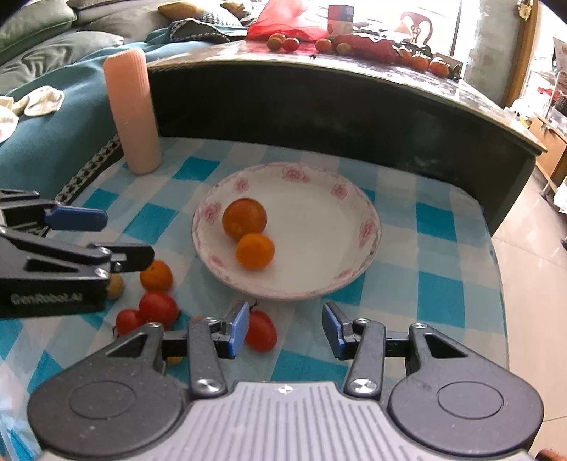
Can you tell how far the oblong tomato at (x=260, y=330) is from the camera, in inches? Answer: 7.3 inches
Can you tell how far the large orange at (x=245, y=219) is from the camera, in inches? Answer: 9.1 inches
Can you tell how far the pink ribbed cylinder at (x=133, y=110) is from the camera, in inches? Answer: 10.3 inches
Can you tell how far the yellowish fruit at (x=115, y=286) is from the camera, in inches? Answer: 8.1 inches
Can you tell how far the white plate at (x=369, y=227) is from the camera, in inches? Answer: 9.5 inches
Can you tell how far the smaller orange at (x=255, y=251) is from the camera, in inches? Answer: 8.6 inches
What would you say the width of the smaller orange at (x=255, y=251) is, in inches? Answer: 1.3 inches
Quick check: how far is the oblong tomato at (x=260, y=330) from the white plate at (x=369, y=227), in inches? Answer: 5.4 inches
